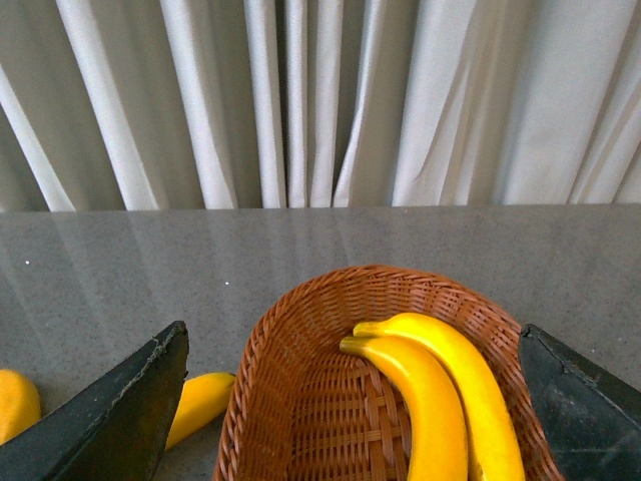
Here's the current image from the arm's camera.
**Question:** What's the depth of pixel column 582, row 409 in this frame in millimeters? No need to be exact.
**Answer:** It's 78 mm away.

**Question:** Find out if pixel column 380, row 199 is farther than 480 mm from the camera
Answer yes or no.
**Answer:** yes

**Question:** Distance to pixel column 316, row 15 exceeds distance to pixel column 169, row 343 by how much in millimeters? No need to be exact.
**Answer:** Pixel column 316, row 15 is farther by 424 mm.

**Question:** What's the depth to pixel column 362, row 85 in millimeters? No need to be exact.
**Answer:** About 560 mm from the camera.

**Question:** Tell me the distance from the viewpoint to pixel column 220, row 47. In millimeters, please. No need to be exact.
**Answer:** Somewhere near 566 mm.

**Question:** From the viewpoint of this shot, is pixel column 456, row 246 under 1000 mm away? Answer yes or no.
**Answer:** yes

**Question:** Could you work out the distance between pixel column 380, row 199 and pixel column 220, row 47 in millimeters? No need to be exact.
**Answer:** Around 345 mm.

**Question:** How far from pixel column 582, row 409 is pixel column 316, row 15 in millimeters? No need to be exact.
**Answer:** I get 547 mm.

